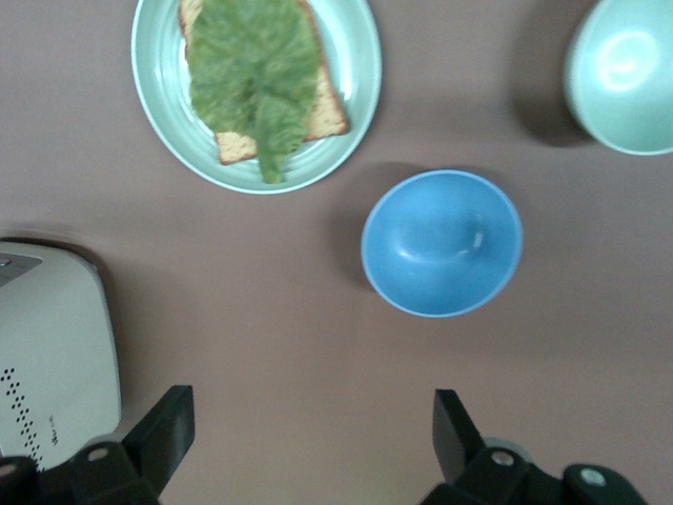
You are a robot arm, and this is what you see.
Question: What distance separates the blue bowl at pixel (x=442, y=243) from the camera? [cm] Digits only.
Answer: 39.4

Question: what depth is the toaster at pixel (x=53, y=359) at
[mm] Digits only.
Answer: 345

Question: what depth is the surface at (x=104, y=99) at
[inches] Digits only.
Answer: 14.2

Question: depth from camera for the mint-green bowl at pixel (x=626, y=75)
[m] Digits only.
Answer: 0.332

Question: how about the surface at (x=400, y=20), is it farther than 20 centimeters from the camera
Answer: yes

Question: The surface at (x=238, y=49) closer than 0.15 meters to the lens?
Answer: no

